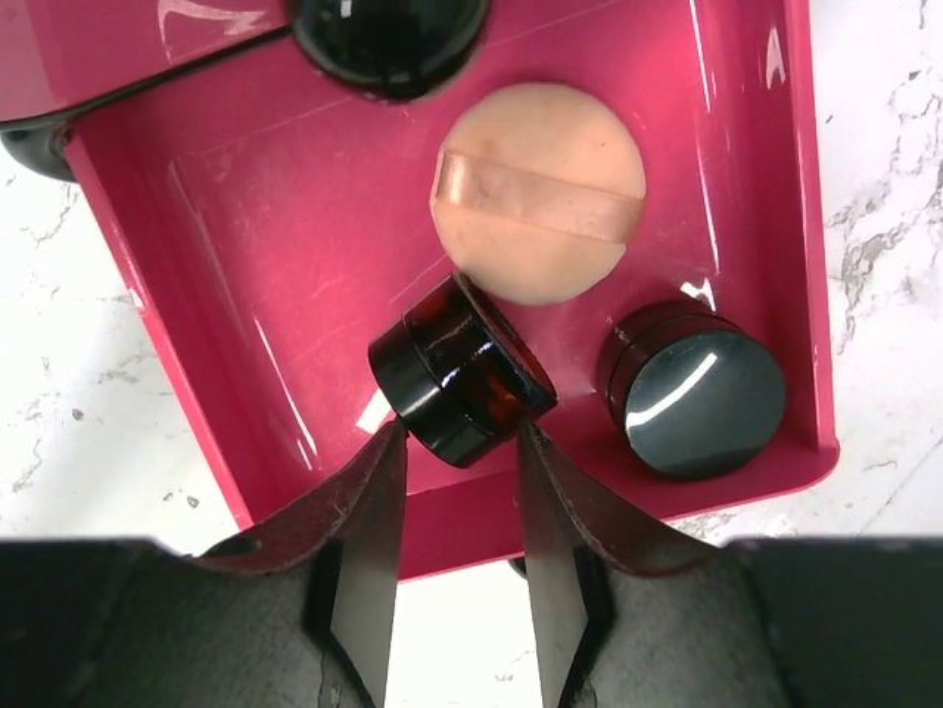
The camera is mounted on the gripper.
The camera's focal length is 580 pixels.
Input: Determine whether the tilted dark jar at column 461, row 369 or the pink drawer at column 192, row 221 is closer to the gripper's fingertip. Tell me briefly.
Output: Closest is the tilted dark jar.
